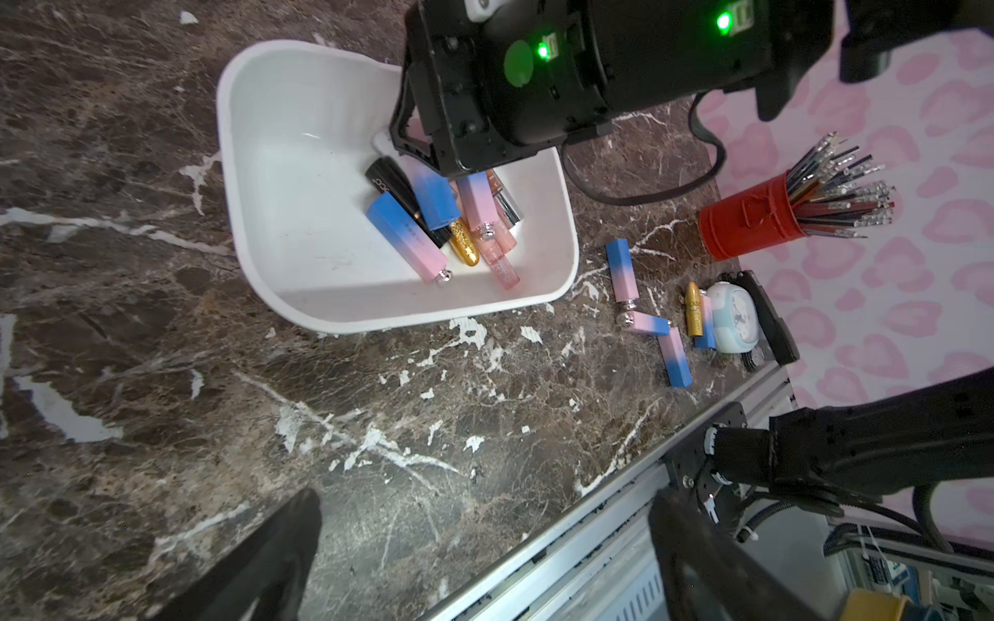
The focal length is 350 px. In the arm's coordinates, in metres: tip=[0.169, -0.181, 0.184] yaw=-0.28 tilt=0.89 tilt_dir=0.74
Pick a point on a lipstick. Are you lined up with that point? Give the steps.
Lipstick: pixel (388, 216)
Spot straight below the gripper: (347, 445)
Offset right in the picture ≈ 0.009 m
Offset up in the picture ≈ 0.153 m
Picture right, in the arm's axes = (cos(yaw), sin(yaw)) = (cos(-0.28), sin(-0.28)) = (0.961, -0.276)
Picture up, in the arm's axes = (-sin(yaw), cos(yaw)) = (0.276, 0.961)
Move = offset right · picture right + offset up · picture up = 0.009 · (0.961, -0.276) + 0.153 · (0.276, 0.961) = (0.051, 0.145) m
Target = tip + move = (0.169, -0.181) + (0.051, 0.145) = (0.220, -0.036) m
Length of the move = √(0.051² + 0.145²) = 0.154 m
Lined up (within 0.02 m)? 0.154 ≥ 0.02, so no
